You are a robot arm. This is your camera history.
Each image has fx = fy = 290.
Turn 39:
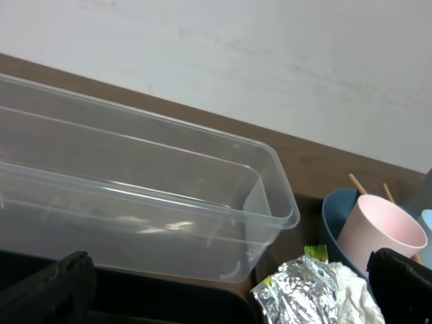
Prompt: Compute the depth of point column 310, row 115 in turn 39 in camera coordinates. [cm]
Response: around 62.4 cm

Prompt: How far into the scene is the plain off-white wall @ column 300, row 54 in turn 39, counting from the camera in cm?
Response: around 55.4 cm

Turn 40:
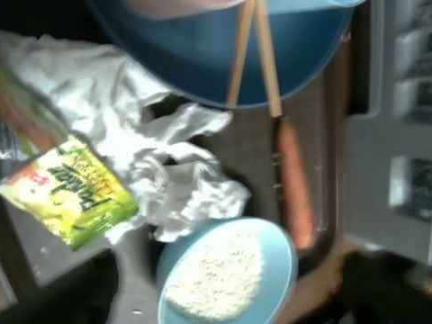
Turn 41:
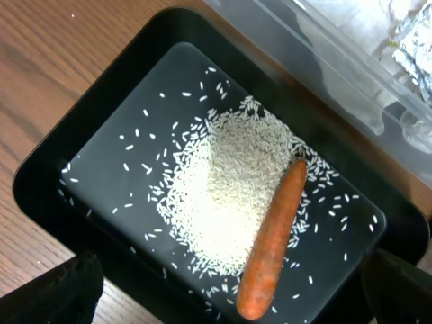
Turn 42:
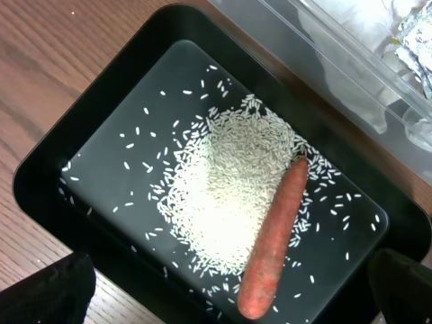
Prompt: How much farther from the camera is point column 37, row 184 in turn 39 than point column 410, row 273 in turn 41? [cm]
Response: 12.8 cm

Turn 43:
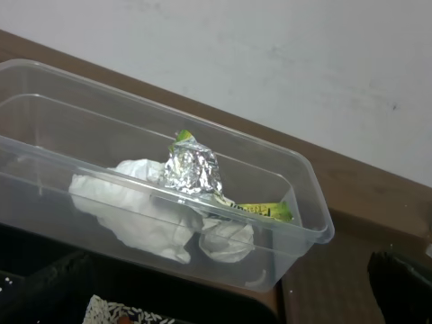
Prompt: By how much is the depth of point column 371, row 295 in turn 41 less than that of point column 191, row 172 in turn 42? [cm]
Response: 15.5 cm

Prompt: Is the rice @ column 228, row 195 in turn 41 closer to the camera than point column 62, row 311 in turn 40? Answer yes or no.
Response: no

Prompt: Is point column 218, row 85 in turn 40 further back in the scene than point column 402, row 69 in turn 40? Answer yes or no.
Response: no

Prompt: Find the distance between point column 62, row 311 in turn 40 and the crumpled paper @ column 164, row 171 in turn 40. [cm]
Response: around 14.0 cm

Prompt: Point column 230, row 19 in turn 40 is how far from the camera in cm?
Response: around 22.4 cm

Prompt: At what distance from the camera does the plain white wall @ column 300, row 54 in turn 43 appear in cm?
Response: around 53.7 cm

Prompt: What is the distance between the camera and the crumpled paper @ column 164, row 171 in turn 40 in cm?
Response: around 20.5 cm

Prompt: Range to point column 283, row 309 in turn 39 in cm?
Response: around 25.0 cm

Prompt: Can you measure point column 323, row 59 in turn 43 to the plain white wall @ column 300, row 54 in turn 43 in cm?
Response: around 4.6 cm

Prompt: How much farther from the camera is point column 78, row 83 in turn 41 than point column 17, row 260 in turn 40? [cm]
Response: 5.3 cm

